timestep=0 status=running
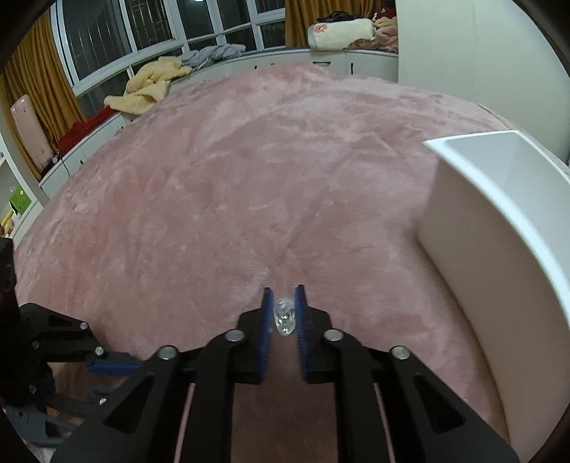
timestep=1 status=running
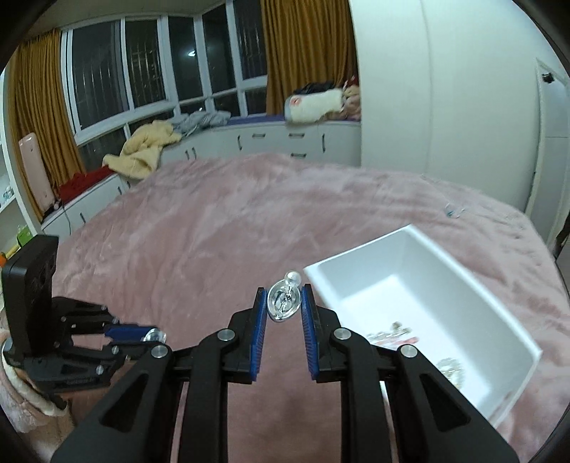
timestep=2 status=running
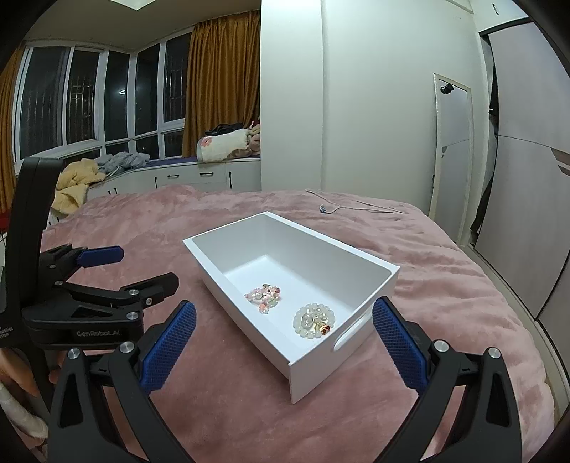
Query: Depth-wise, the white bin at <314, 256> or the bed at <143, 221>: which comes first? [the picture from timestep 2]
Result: The white bin, I think.
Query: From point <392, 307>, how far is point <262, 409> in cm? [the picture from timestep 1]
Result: About 24.0 centimeters apart.
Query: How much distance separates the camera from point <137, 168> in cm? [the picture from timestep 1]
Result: Approximately 126.2 centimeters.
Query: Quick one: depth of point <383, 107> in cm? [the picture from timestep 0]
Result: Somewhere near 32.0 centimeters.
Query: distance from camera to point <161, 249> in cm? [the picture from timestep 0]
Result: The camera is 17.6 centimeters from point <161, 249>.
